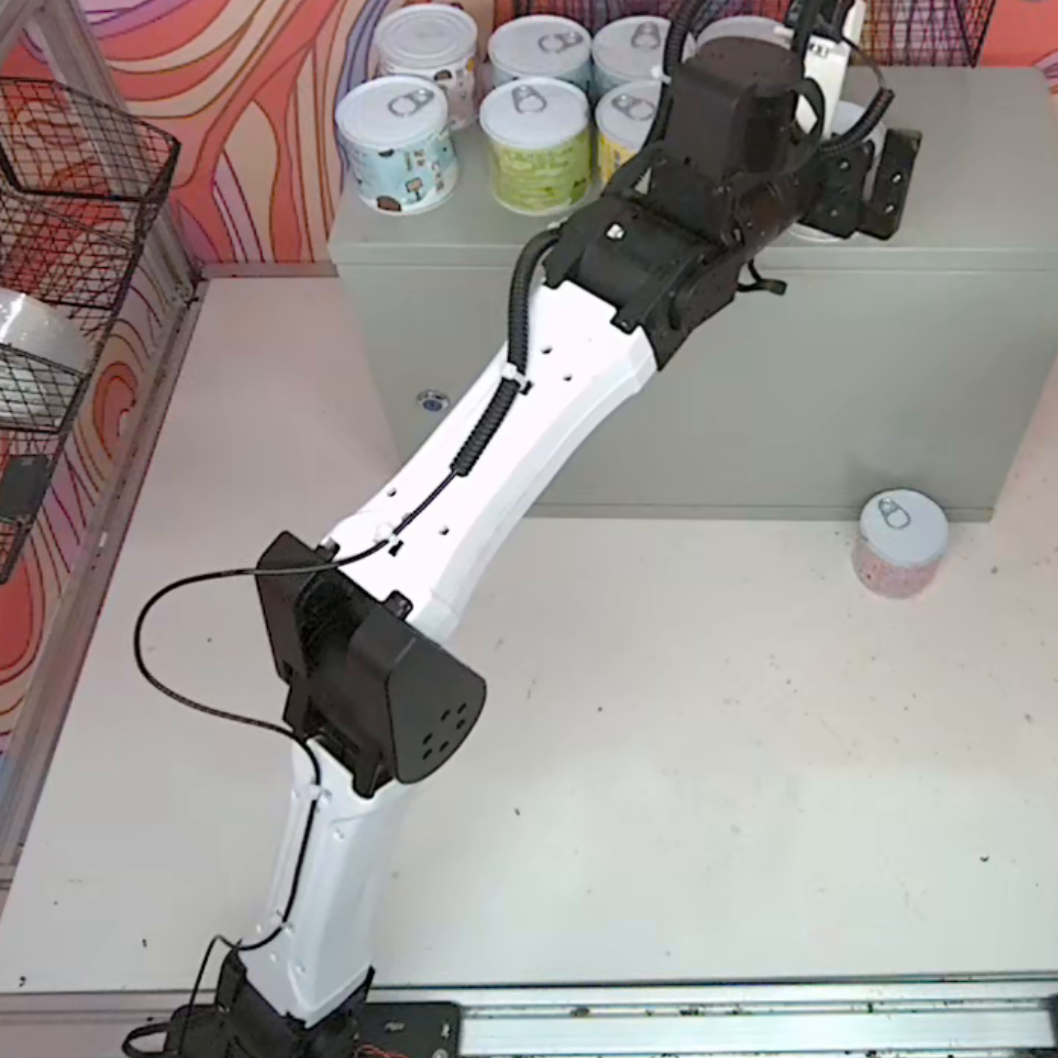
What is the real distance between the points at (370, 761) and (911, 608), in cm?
56.7
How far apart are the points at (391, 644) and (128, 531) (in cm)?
64.9
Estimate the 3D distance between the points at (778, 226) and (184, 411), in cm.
74.2
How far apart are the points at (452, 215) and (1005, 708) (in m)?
0.597
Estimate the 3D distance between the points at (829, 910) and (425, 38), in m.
0.705
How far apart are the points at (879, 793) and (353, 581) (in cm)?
54.3
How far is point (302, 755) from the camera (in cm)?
57.2
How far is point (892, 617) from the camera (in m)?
0.968
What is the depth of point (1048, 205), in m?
0.788
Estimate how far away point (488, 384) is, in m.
0.540
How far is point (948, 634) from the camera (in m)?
0.983
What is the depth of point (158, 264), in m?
1.216
